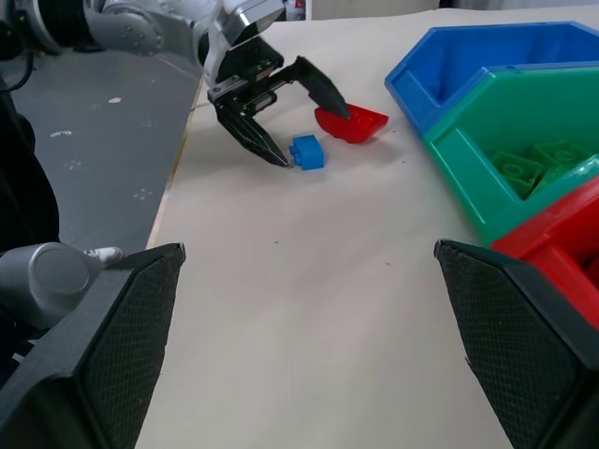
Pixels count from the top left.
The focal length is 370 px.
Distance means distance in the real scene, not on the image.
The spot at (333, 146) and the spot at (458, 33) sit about 15.9 cm from each other.
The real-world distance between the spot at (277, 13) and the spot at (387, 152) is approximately 14.4 cm.
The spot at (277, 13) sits 27.7 cm from the camera.
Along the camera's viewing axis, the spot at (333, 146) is 34.1 cm out.
